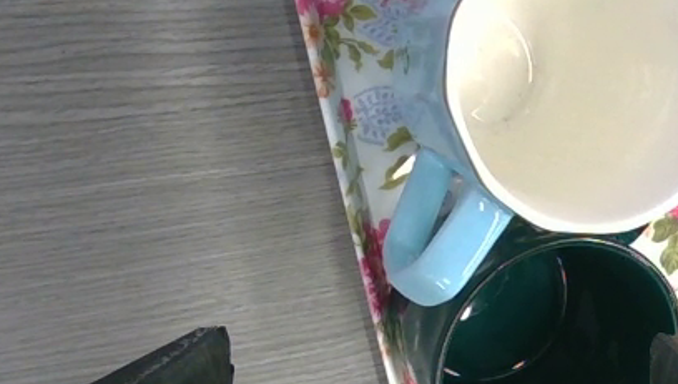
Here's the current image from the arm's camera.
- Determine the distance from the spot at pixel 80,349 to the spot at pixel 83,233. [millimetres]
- 45 mm.
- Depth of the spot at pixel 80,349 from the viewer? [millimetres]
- 286 mm.
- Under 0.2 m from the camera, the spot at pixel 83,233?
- No.
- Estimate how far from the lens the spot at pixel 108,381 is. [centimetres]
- 11.5 cm.
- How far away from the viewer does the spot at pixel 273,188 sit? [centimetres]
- 28.6 cm.
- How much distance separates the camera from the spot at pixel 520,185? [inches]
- 7.9 in.
